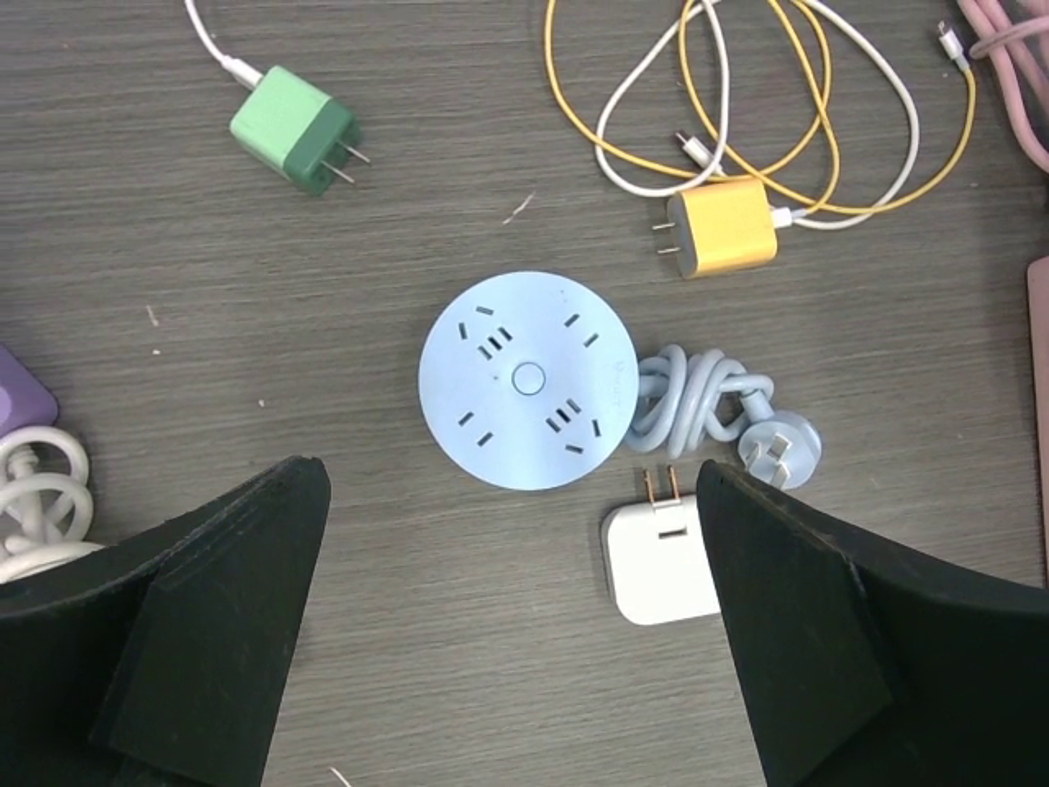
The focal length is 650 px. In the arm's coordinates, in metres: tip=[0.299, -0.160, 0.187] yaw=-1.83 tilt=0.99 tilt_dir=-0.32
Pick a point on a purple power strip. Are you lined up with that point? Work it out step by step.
Purple power strip: at (27, 402)
Spot straight below the gripper: (485, 472)
Offset right in the image ≈ -0.202 m
Offset up in the image ≈ 0.031 m
Image right, in the arm's axes = (cos(yaw), sin(yaw)) = (cos(-1.83), sin(-1.83)) = (-0.256, -0.967)
Image up, in the arm's axes = (-sin(yaw), cos(yaw)) = (0.967, -0.256)
Move = offset right × image right + offset up × image up = -0.202 × (-0.256, -0.967) + 0.031 × (0.967, -0.256) = (0.082, 0.187) m
Target = tip + move = (0.299, -0.160) + (0.082, 0.187) = (0.381, 0.027) m
Distance to move = √(0.082² + 0.187²) = 0.204 m
Lined up (within 0.02 m)? 0.204 ≥ 0.02, so no
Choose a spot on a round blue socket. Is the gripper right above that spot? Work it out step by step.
Round blue socket: at (530, 359)
Spot straight below the gripper: (485, 472)
Offset right in the image ≈ 0.020 m
Offset up in the image ≈ 0.051 m
Image right, in the arm's axes = (cos(yaw), sin(yaw)) = (cos(-1.83), sin(-1.83)) = (-0.256, -0.967)
Image up, in the arm's axes = (-sin(yaw), cos(yaw)) = (0.967, -0.256)
Move = offset right × image right + offset up × image up = 0.020 × (-0.256, -0.967) + 0.051 × (0.967, -0.256) = (0.044, -0.032) m
Target = tip + move = (0.299, -0.160) + (0.044, -0.032) = (0.343, -0.192) m
Distance to move = √(0.044² + (-0.032)²) = 0.054 m
Lined up (within 0.02 m)? 0.054 ≥ 0.02, so no
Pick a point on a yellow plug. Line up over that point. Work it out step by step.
Yellow plug: at (723, 225)
Spot straight below the gripper: (485, 472)
Offset right in the image ≈ 0.114 m
Offset up in the image ≈ 0.118 m
Image right, in the arm's axes = (cos(yaw), sin(yaw)) = (cos(-1.83), sin(-1.83)) = (-0.256, -0.967)
Image up, in the arm's axes = (-sin(yaw), cos(yaw)) = (0.967, -0.256)
Move = offset right × image right + offset up × image up = 0.114 × (-0.256, -0.967) + 0.118 × (0.967, -0.256) = (0.085, -0.140) m
Target = tip + move = (0.299, -0.160) + (0.085, -0.140) = (0.384, -0.300) m
Distance to move = √(0.085² + (-0.140)²) = 0.164 m
Lined up already (within 0.02 m)? 0.164 ≥ 0.02, so no
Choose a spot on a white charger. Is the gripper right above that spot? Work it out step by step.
White charger: at (661, 581)
Spot straight below the gripper: (485, 472)
Offset right in the image ≈ 0.084 m
Offset up in the image ≈ -0.052 m
Image right, in the arm's axes = (cos(yaw), sin(yaw)) = (cos(-1.83), sin(-1.83)) = (-0.256, -0.967)
Image up, in the arm's axes = (-sin(yaw), cos(yaw)) = (0.967, -0.256)
Move = offset right × image right + offset up × image up = 0.084 × (-0.256, -0.967) + (-0.052) × (0.967, -0.256) = (-0.072, -0.068) m
Target = tip + move = (0.299, -0.160) + (-0.072, -0.068) = (0.227, -0.228) m
Distance to move = √((-0.072)² + (-0.068)²) = 0.099 m
Lined up (within 0.02 m)? 0.099 ≥ 0.02, so no
